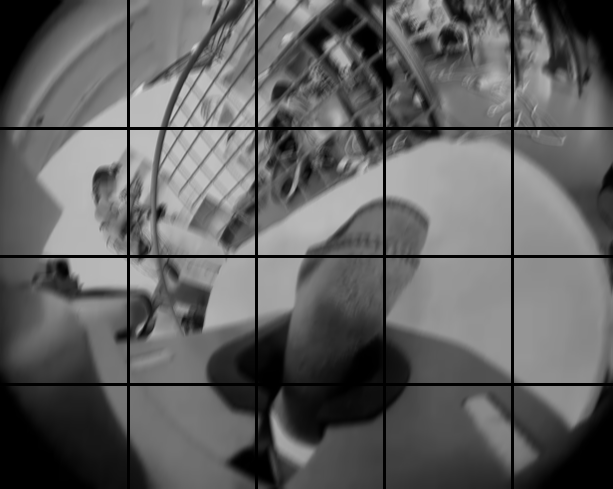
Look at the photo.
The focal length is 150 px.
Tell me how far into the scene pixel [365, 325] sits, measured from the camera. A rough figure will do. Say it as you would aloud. three inches
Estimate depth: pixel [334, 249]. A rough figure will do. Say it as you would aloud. three inches
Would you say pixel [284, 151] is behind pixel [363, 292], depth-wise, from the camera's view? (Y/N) Y
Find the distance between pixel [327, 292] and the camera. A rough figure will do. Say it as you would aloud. three inches
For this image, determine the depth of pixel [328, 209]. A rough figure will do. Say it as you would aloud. seven inches
